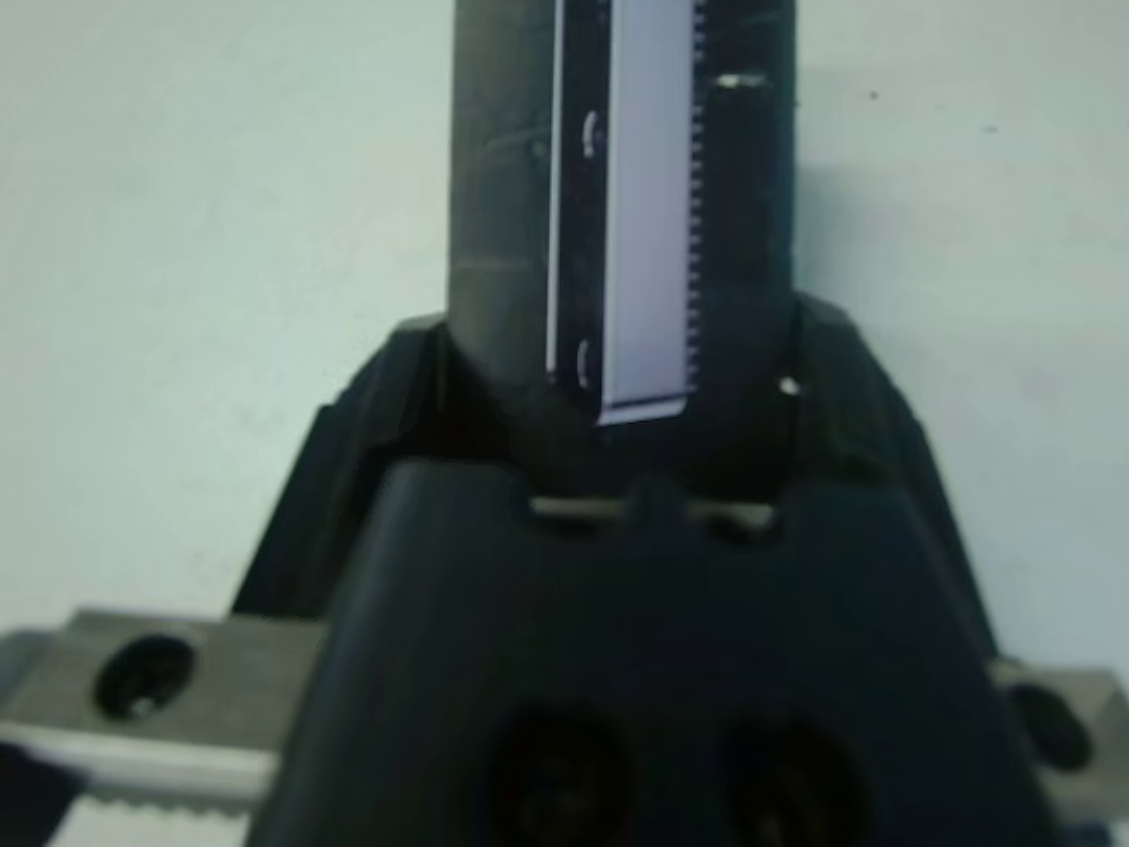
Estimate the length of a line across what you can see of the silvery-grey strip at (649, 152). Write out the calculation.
True size ≈ 1.3 cm
Opposite edges: (608, 152), (690, 153)
Size in the image = √((690 − 608)² + (153 − 152)²) = 82 px
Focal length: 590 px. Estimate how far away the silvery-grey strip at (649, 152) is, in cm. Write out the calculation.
Depth = focal length × true size / size in the image = 590 × 1.3 / 82 = 9.4 cm
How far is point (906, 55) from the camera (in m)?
0.157
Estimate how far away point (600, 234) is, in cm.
9.0
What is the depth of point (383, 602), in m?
0.048
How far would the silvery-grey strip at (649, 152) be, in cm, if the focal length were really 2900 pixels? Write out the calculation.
Depth = focal length × true size / size in the image = 2900 × 1.3 / 82 = 46.0 cm
